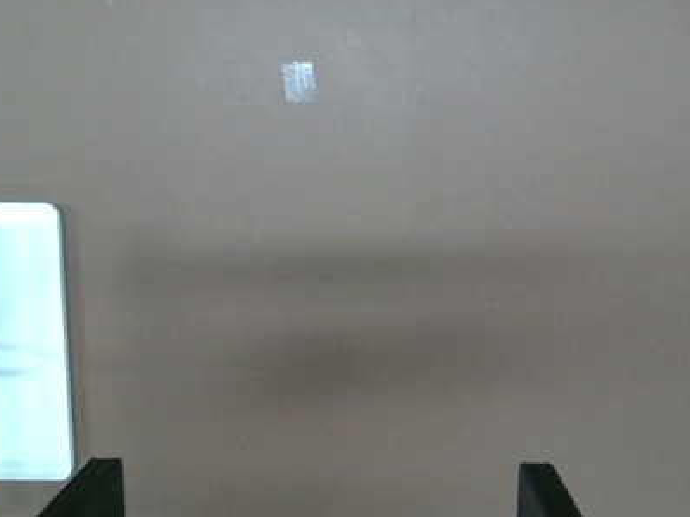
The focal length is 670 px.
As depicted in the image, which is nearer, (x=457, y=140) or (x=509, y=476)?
(x=457, y=140)

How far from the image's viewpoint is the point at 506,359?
57.4cm

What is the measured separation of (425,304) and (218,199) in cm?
19.4

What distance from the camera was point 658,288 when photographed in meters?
0.559

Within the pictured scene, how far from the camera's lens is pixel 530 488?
5.49 inches

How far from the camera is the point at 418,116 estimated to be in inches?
21.18

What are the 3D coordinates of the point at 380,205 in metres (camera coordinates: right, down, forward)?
(0.030, -0.044, 0.553)

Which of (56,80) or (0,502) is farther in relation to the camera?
(0,502)

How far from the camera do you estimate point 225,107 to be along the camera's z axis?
0.542 metres

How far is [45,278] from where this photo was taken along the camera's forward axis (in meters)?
0.567

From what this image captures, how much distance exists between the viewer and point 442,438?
1.934ft

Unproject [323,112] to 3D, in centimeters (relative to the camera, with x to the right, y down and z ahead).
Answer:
(-1.7, -11.9, 54.0)

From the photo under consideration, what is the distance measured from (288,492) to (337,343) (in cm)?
14.3

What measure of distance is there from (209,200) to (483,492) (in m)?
0.349

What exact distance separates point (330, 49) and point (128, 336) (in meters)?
0.296

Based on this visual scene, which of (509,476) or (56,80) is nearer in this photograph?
(56,80)

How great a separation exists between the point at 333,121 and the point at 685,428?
15.95 inches

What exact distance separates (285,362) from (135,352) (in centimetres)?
12.9

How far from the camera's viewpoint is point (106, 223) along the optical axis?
22.16 inches

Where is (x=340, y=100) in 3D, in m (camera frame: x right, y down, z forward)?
(-0.003, -0.128, 0.538)

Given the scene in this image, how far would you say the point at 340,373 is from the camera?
0.581m
